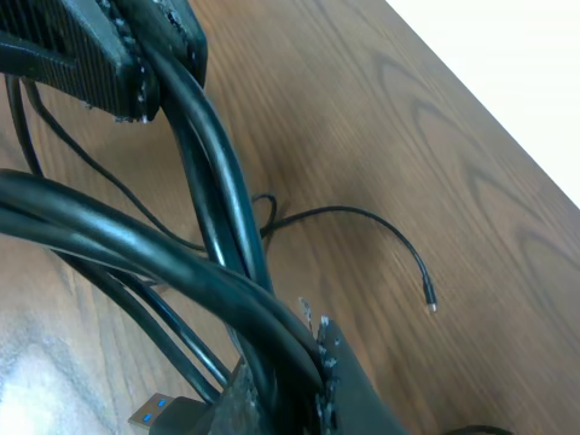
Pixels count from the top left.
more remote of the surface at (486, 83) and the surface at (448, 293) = the surface at (486, 83)
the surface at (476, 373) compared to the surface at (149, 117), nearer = the surface at (149, 117)
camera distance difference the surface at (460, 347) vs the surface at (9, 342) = 70 mm
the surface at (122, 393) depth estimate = 276 mm
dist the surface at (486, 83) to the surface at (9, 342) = 584 mm
